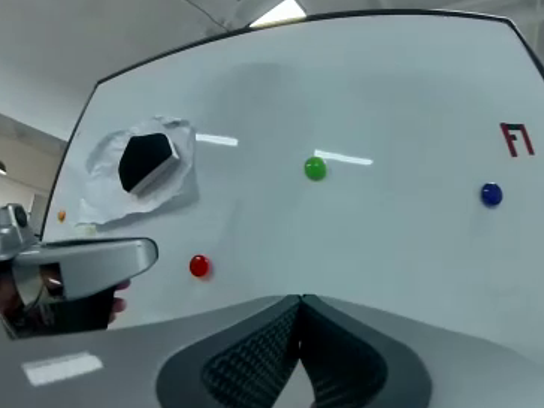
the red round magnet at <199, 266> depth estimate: 27.8 cm
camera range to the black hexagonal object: 33.3 cm
